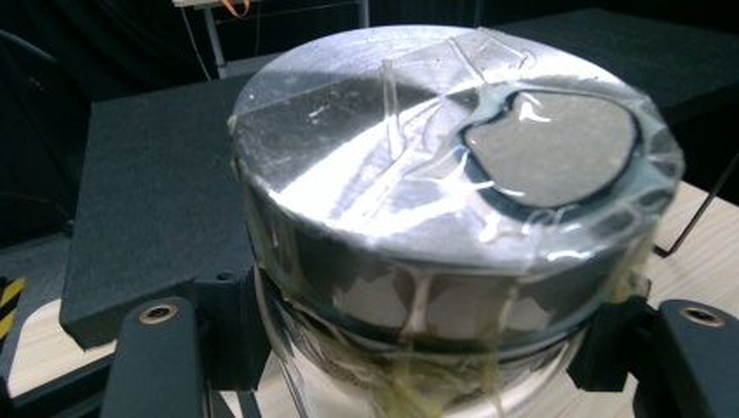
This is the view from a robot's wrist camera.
Operator: the depth at the point at column 61, row 141 in inches?
Robot: ~51.7 inches.
Operator: Looking at this photo, what's the depth of the point at column 33, row 131 in inches?
Robot: ~46.8 inches.
Operator: what is distance of the point at column 100, row 112 to the camera
In inches, please.
Robot: ~9.8 inches.
Operator: How far into the scene is the point at column 671, row 47, counting from the camera in inches?
Robot: ~12.0 inches.
